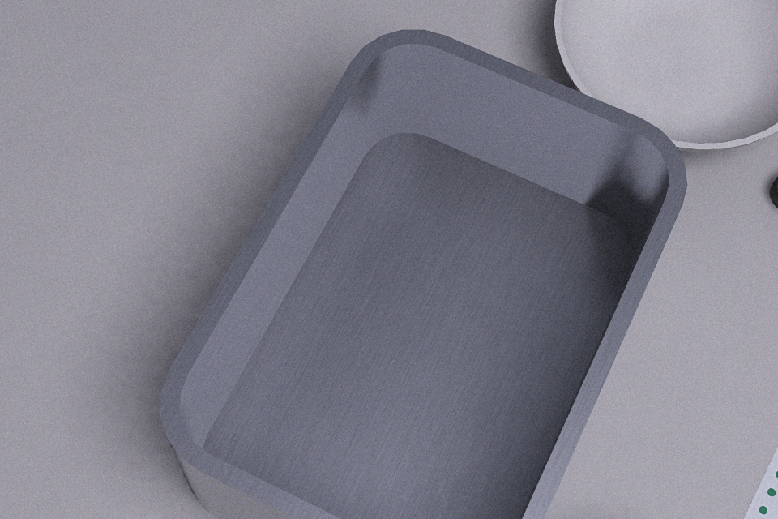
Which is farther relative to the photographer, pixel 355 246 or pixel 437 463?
pixel 355 246

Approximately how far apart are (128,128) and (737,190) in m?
0.29

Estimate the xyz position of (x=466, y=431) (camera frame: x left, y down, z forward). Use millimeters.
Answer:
(-33, 74, 562)

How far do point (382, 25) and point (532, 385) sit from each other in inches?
7.81

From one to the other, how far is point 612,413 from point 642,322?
0.151 ft

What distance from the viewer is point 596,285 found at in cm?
59.1

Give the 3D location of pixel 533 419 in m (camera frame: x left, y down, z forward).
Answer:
(-0.062, 0.069, 0.565)

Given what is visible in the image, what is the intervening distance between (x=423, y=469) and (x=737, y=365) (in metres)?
0.15

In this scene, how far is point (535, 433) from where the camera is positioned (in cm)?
56.2

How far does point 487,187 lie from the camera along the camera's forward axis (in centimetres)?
61.0

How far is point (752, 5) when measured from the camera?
64.4 cm

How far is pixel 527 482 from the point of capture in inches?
21.80

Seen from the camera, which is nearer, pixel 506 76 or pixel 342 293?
pixel 506 76

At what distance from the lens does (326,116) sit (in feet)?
1.76

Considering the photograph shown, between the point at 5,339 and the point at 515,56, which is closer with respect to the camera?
the point at 5,339

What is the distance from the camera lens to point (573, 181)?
594 mm

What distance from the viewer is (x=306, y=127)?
624 millimetres
